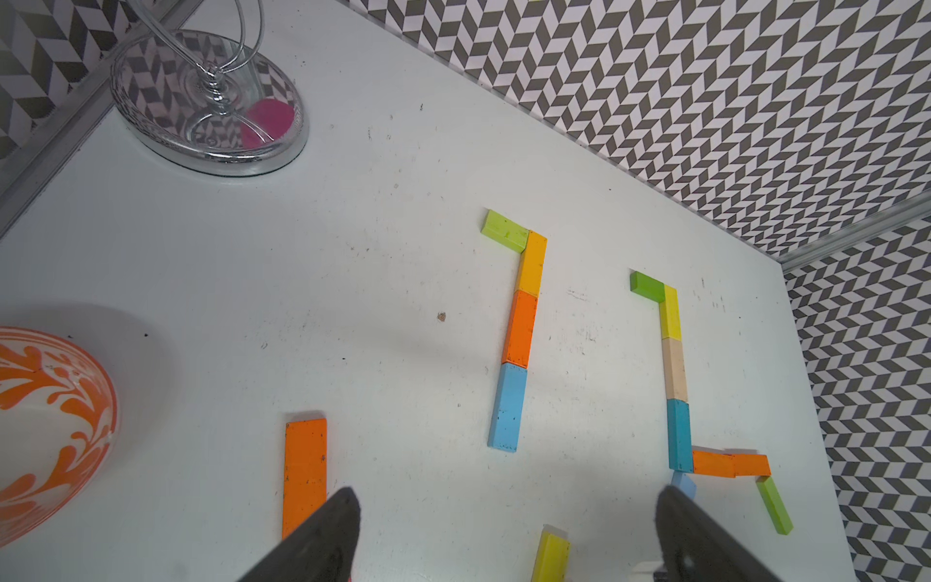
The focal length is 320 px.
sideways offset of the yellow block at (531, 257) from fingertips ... right 5.6 cm
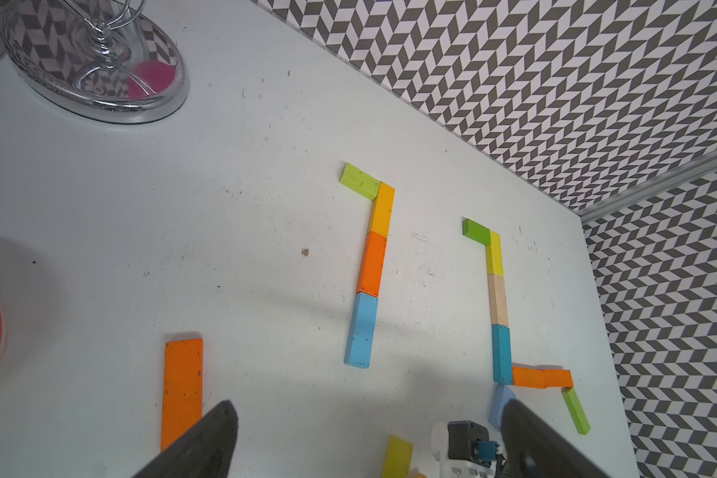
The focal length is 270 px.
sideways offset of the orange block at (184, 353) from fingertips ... left 16.0 cm
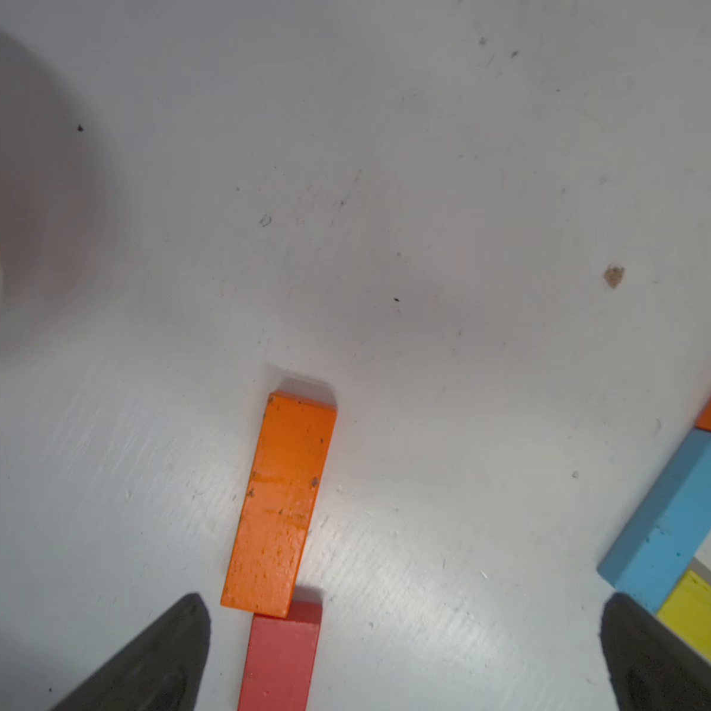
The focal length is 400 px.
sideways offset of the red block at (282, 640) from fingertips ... left 4.5 cm
